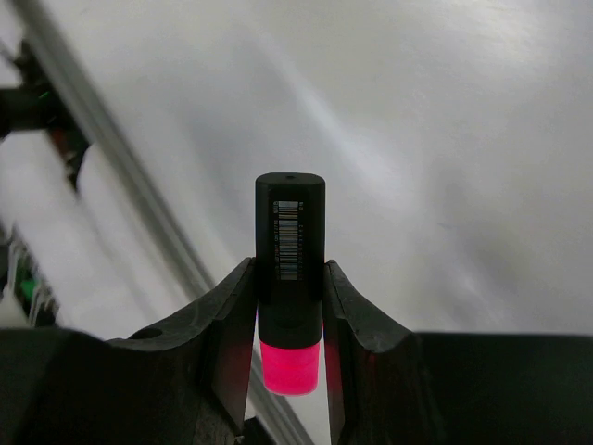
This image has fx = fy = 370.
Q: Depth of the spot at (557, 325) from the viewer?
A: Approx. 8.1 inches
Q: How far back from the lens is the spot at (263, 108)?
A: Approx. 11.7 inches
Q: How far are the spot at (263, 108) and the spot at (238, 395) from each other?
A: Approx. 9.6 inches
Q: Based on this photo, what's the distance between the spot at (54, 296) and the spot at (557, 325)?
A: Approx. 37.6 inches
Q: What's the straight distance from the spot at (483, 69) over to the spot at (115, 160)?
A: Approx. 17.5 inches
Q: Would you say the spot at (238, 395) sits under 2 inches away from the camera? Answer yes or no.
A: No
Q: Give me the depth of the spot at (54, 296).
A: Approx. 32.5 inches
